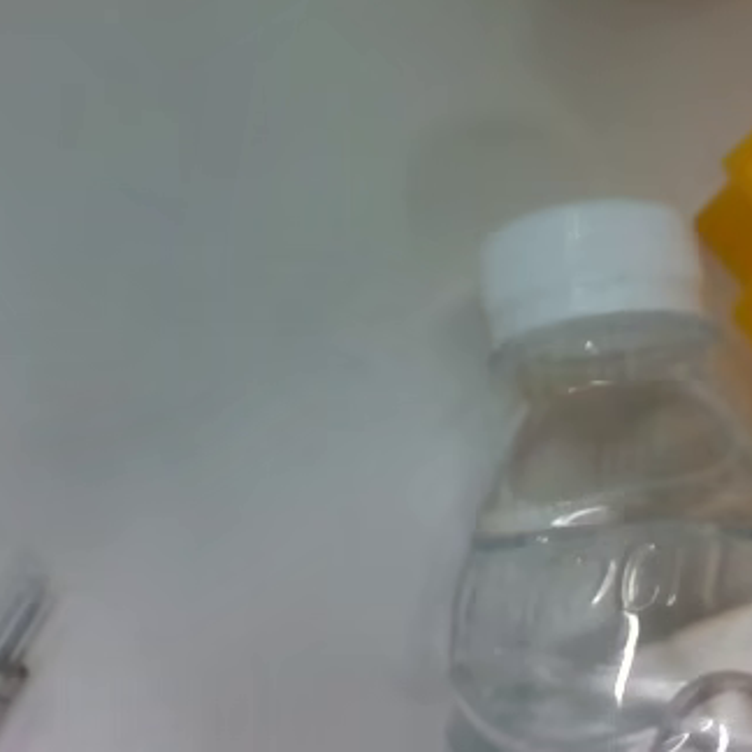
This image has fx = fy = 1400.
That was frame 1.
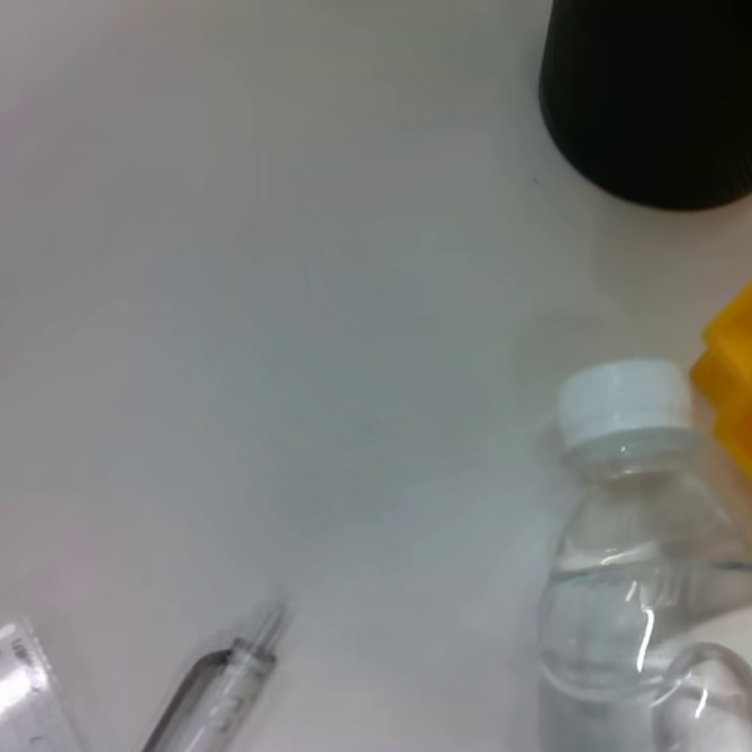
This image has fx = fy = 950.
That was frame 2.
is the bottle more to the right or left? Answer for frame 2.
right
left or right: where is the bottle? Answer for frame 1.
right
